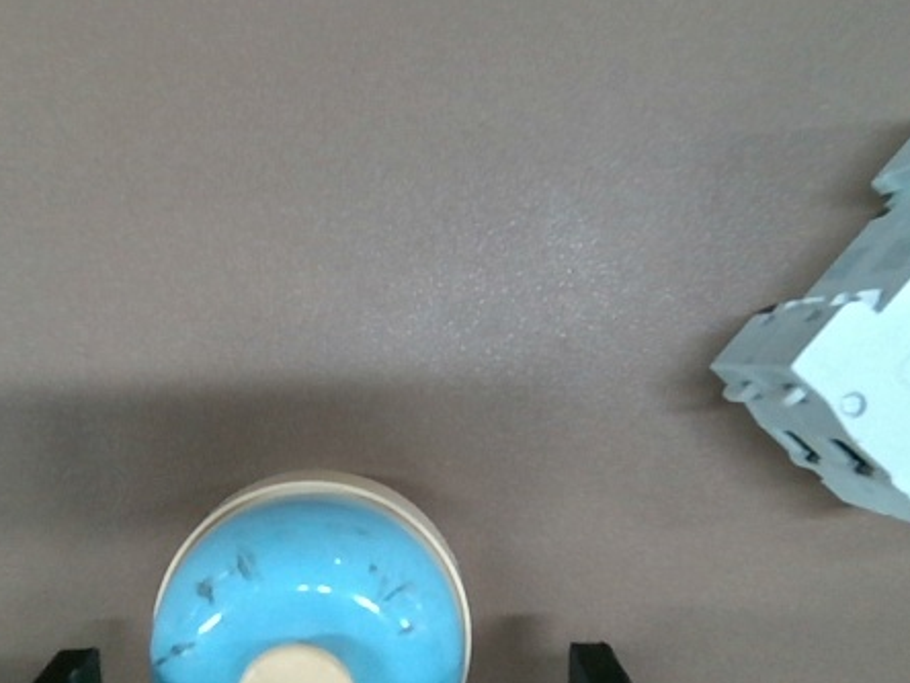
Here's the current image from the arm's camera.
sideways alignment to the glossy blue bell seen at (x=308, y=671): 0.2 cm to the left
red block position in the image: can't see any red block
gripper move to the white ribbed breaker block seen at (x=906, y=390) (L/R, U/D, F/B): 9.8 cm to the right, 6.0 cm up and 2.5 cm back
